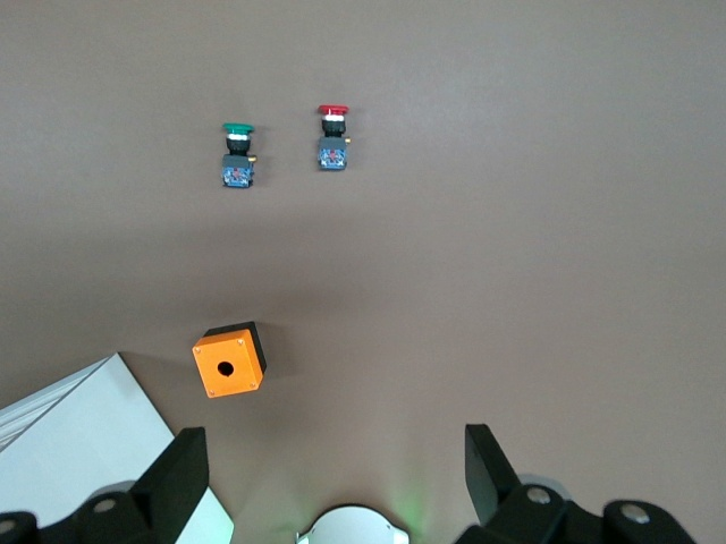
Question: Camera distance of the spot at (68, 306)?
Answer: ~63.3 cm.

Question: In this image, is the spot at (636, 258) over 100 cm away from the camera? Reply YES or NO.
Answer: NO.

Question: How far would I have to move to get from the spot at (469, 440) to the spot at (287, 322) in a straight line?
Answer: ~52.2 cm.

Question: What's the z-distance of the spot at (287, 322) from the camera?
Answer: ~64.3 cm.

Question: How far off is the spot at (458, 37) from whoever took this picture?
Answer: ~54.5 cm.

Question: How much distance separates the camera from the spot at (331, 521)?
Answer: ~70.5 cm.

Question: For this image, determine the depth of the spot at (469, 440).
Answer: ~14.3 cm.

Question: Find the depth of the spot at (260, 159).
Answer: ~58.2 cm.

